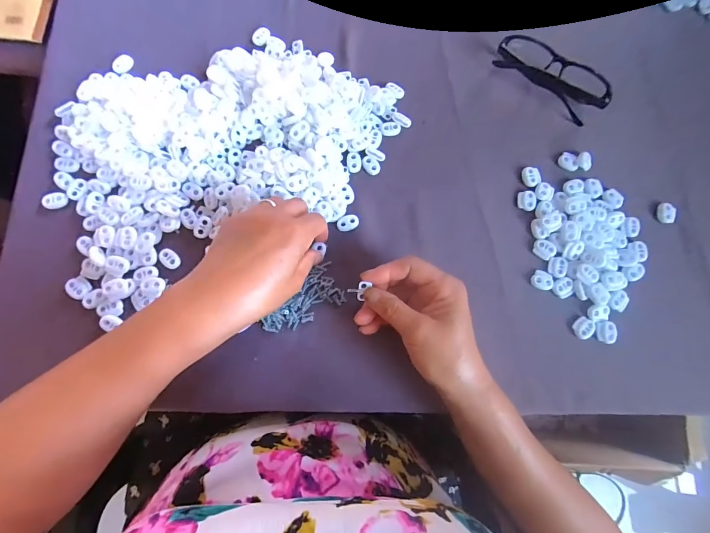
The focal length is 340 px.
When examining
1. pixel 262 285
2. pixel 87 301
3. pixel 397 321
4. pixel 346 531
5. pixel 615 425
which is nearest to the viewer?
pixel 346 531

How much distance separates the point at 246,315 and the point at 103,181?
0.23m

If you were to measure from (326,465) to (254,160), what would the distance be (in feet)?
0.95

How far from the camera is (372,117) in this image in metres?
0.38

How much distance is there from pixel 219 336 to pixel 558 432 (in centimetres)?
94.9

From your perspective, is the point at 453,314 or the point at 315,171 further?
the point at 315,171

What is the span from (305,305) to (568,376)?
10.90 inches

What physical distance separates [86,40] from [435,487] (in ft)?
2.04

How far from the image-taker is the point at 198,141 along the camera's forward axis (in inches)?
13.83

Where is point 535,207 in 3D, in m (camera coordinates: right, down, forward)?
(0.195, -0.064, 0.367)

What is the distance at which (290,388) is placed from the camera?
12.54 inches

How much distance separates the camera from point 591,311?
34.7 cm

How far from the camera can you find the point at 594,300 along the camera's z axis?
342 millimetres

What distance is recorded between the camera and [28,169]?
1.155 feet

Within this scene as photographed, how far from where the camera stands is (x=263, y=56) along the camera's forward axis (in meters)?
0.38

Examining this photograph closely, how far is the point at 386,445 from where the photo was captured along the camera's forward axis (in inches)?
12.53

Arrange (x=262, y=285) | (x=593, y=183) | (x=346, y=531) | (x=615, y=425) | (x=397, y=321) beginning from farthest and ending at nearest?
1. (x=615, y=425)
2. (x=593, y=183)
3. (x=397, y=321)
4. (x=262, y=285)
5. (x=346, y=531)

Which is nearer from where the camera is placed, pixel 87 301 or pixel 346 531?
pixel 346 531

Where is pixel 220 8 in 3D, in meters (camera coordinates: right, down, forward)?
(-0.184, -0.353, 0.465)

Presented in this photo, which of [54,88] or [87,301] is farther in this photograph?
[54,88]

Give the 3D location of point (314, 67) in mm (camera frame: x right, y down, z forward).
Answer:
(-45, -221, 378)

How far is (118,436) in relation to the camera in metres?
0.24

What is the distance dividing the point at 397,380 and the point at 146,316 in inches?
8.65
